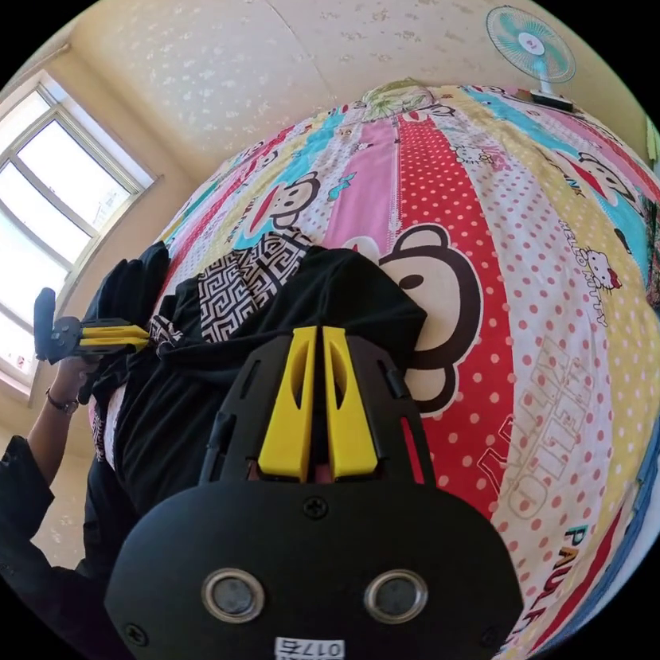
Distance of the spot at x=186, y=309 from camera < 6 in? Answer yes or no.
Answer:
No.
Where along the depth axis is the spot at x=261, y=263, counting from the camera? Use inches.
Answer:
12.5 in.
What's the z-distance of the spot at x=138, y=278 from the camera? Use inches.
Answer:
18.4 in.
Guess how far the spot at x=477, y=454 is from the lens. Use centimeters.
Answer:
12.3 cm.
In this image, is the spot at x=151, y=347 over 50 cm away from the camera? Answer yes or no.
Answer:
No.
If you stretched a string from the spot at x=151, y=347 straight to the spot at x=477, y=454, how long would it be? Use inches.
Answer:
18.8 in.
